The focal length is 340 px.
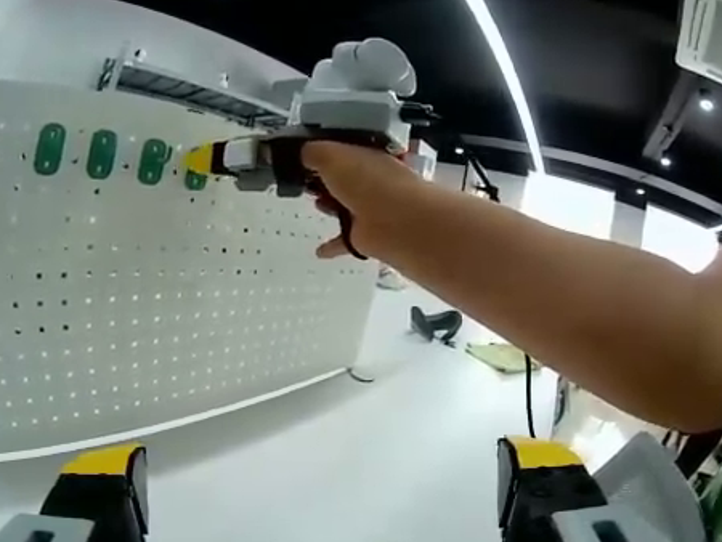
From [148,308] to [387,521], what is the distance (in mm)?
345

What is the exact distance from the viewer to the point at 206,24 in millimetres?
2203

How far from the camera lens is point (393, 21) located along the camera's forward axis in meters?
2.502

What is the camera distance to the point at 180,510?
231 millimetres

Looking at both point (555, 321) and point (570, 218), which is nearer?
point (555, 321)

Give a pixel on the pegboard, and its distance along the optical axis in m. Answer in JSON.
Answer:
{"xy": [116, 265], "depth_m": 0.258}

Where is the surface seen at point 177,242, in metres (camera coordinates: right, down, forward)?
(-0.186, -0.031, 0.309)

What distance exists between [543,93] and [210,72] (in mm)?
3446

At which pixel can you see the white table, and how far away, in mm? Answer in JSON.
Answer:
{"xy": [324, 537], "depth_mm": 255}

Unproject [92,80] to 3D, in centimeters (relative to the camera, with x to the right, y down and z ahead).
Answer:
(-188.8, -145.8, 160.1)

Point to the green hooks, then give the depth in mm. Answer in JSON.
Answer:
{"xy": [100, 154], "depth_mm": 218}

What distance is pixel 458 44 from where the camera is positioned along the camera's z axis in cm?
265.5

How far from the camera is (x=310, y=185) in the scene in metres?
0.259

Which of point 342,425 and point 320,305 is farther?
point 320,305

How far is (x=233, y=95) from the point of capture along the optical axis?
7.137 ft

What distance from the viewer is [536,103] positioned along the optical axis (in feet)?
10.979

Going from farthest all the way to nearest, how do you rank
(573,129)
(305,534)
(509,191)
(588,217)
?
1. (509,191)
2. (588,217)
3. (573,129)
4. (305,534)

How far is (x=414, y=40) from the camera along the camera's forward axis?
9.141 feet

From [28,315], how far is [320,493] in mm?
354
